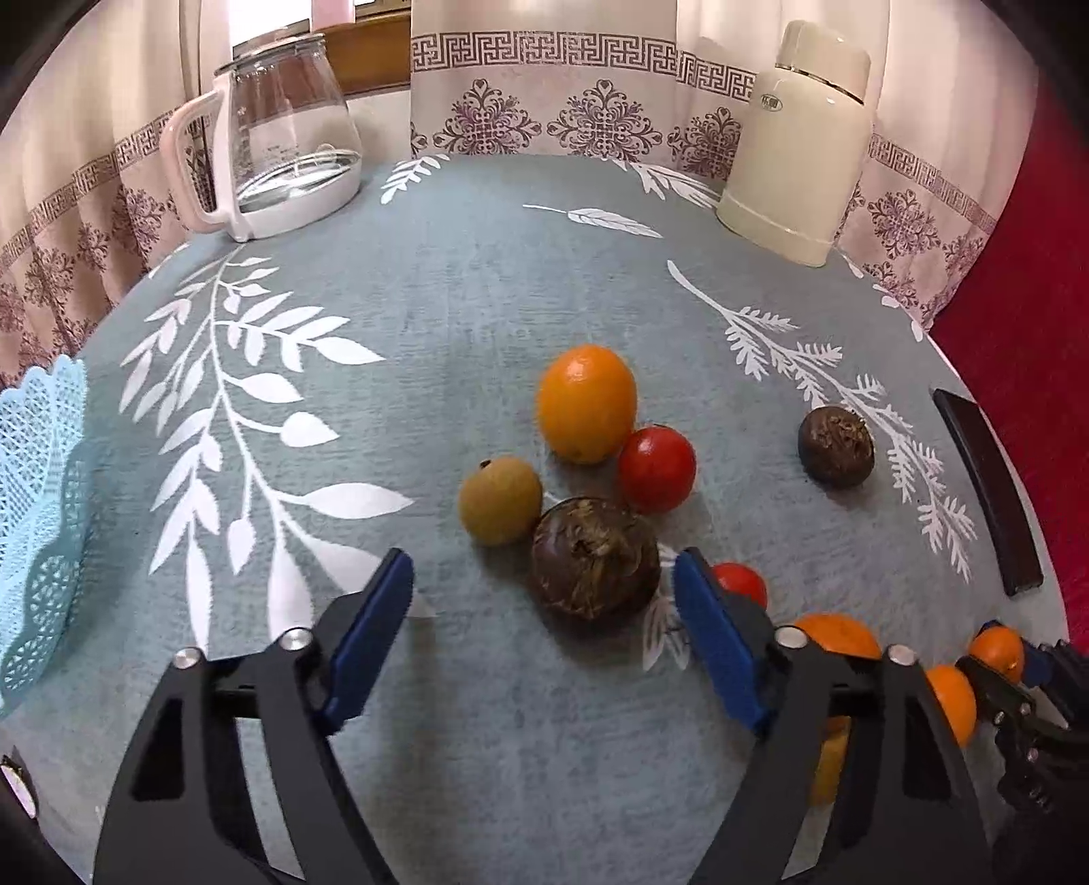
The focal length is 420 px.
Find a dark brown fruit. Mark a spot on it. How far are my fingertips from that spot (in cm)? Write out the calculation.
Where the fingertips would meet: at (540, 555), depth ≈ 13.1 cm
Dark brown fruit: at (595, 554), depth ≈ 11.0 cm
Forward = object depth - fingertip depth = 11.0 - 13.1 = -2.1 cm
Right of the fingertips ≈ 1.5 cm
Down from the fingertips ≈ -0.6 cm
Straight-line distance = √(forward² + right² + down²) = √((-2.1)² + 1.5² + (-0.6)²) = 2.6 cm
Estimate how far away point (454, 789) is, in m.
0.085
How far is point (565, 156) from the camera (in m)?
0.408
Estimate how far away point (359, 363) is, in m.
0.183
